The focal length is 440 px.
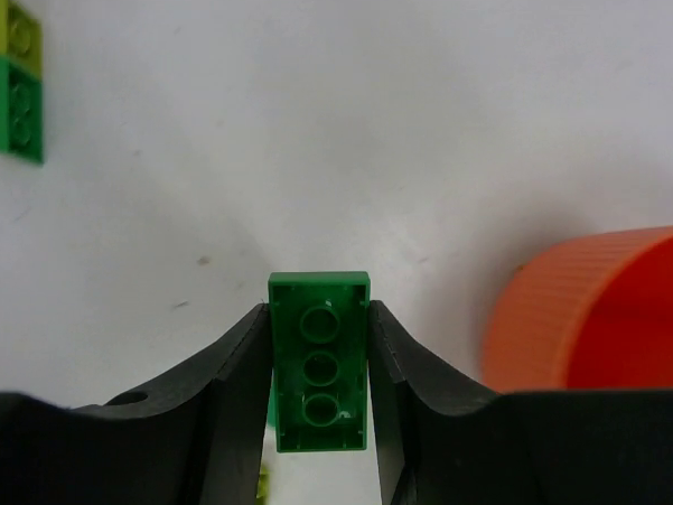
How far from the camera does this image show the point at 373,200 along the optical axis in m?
0.252

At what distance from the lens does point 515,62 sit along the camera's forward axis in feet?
0.851

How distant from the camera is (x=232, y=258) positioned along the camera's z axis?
9.65 inches

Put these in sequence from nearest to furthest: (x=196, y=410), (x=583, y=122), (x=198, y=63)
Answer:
(x=196, y=410), (x=198, y=63), (x=583, y=122)

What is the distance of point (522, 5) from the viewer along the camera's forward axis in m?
0.260

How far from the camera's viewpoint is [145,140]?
0.240 m

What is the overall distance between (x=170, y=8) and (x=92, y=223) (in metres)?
0.125

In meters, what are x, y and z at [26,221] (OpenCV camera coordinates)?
(-0.166, -0.017, 0.234)

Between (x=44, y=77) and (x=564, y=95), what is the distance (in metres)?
0.294

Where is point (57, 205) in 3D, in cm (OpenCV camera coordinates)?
(-15.0, -2.5, 23.6)

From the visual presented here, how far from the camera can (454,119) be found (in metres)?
0.256

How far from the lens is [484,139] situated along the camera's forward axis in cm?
25.8

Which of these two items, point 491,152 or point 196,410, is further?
point 491,152

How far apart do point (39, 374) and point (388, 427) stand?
22.7 cm

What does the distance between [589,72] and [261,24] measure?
0.643ft

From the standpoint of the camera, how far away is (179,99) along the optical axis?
241mm

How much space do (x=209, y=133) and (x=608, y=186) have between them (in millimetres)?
237

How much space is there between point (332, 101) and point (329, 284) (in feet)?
0.488

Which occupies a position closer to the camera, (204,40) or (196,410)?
(196,410)

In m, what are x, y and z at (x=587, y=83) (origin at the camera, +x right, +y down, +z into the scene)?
(0.151, -0.102, 0.264)

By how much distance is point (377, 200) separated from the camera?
0.253 m

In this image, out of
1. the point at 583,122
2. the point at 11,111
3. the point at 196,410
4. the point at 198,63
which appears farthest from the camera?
the point at 583,122
